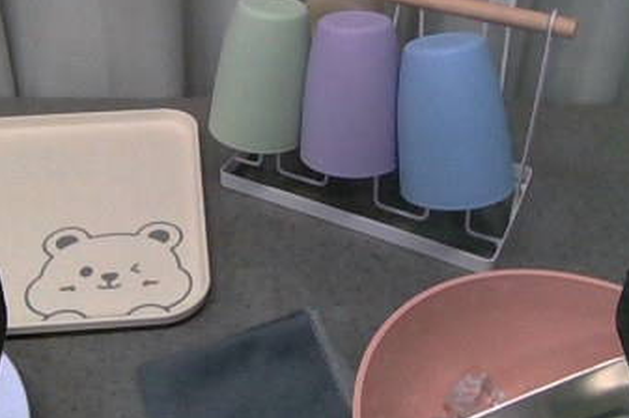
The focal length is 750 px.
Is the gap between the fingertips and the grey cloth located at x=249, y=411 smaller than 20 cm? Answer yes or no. No
